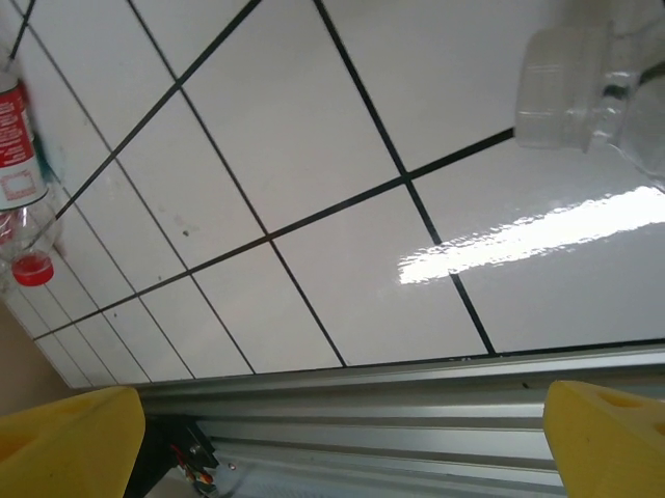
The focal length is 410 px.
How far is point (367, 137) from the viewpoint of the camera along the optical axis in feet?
0.604

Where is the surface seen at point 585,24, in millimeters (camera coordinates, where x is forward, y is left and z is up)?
(127, -79, 72)

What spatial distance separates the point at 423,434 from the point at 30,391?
2.354 feet

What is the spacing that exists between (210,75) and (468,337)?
19.0cm

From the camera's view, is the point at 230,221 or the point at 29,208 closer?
the point at 230,221

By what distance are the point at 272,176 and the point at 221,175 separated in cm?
4.0

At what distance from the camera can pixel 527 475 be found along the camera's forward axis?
231mm

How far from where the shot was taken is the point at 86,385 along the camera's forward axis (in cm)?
60.9

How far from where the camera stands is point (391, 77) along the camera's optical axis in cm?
16.6

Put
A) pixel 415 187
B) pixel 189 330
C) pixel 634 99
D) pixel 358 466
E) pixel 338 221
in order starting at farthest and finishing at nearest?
pixel 189 330 → pixel 358 466 → pixel 338 221 → pixel 415 187 → pixel 634 99

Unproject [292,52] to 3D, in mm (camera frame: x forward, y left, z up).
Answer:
(183, 18, 90)

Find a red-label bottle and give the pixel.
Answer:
(15, 156)

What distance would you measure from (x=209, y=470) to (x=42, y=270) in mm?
305

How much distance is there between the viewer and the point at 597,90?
3.88 inches

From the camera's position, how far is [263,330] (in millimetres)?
299

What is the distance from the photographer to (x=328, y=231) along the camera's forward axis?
0.222 metres

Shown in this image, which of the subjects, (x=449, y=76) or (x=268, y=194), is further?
(x=268, y=194)

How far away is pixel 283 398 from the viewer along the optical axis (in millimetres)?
330
